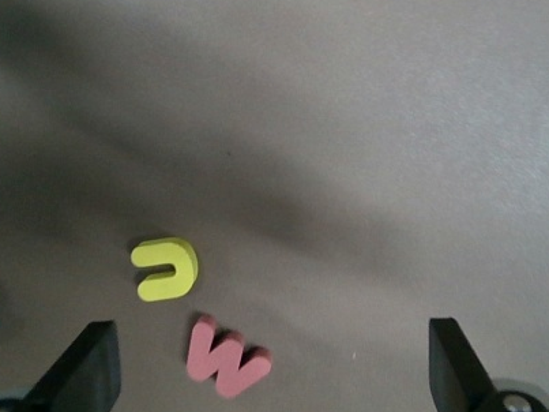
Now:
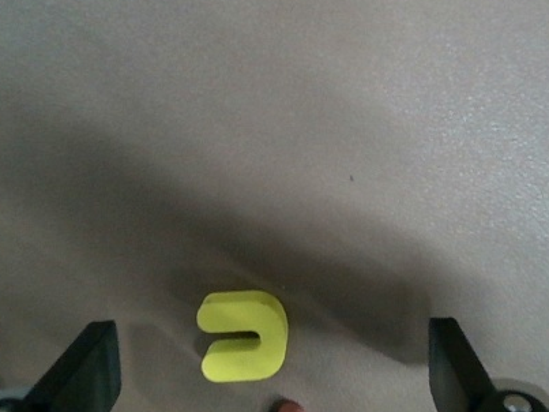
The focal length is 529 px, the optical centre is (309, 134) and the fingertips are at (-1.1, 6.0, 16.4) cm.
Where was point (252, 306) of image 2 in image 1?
[170, 247]
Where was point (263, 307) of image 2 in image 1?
[178, 248]
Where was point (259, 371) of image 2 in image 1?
[177, 291]
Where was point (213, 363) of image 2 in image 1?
[144, 288]
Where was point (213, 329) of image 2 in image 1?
[142, 264]
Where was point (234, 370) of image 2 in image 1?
[160, 292]
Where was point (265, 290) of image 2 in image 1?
[180, 236]
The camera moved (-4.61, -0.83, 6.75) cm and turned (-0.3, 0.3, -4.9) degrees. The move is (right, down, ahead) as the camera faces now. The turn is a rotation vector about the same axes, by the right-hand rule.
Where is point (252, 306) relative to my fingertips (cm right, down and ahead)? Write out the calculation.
Same point in image 1: (170, 247)
Lens distortion: small
Corrected for the turn = (170, 247) rotated by (0.3, -0.3, 4.9) degrees = (158, 232)
Parallax in x = 158 - 252 = -94 px
Pixels from centre = 158 - 309 = -151 px
Depth = (focal length * move right - pixels from centre * move ahead) / parallax = (529 * (-4.61) - (-151) * 6.75) / (-94) = (-2438.69 - (-1019.25)) / (-94) = -1419.44 / (-94) = 15.1 cm
Right of the camera = (x - centre x) * depth / focal length = (252 - 309) * 15.1 / 529 = -1.6 cm
Down from the camera = (y - centre y) * depth / focal length = (306 - 134) * 15.1 / 529 = 4.9 cm
Offset = (right, down, depth) - fingertips = (-1.6, 4.9, 15.1) - (-1.1, 6.0, 16.4) = (-0.5, -1.1, -1.3) cm
Between the fingers? maybe
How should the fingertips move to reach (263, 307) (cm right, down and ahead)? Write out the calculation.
Same point in image 1: (178, 248)
Lens distortion: small
Corrected for the turn = (178, 248) rotated by (0.3, -0.3, 4.9) degrees = (166, 234)
Parallax in x = 166 - 263 = -97 px
Pixels from centre = 166 - 309 = -143 px
Depth = (focal length * move right - pixels from centre * move ahead) / parallax = (529 * (-4.61) - (-143) * 6.75) / (-97) = (-2438.69 - (-965.25)) / (-97) = -1473.44 / (-97) = 15.2 cm
Right of the camera = (x - centre x) * depth / focal length = (263 - 309) * 15.2 / 529 = -1.3 cm
Down from the camera = (y - centre y) * depth / focal length = (307 - 134) * 15.2 / 529 = 5.0 cm
Offset = (right, down, depth) - fingertips = (-1.3, 5.0, 15.2) - (-1.1, 6.0, 16.4) = (-0.2, -1.0, -1.2) cm
Between the fingers? maybe
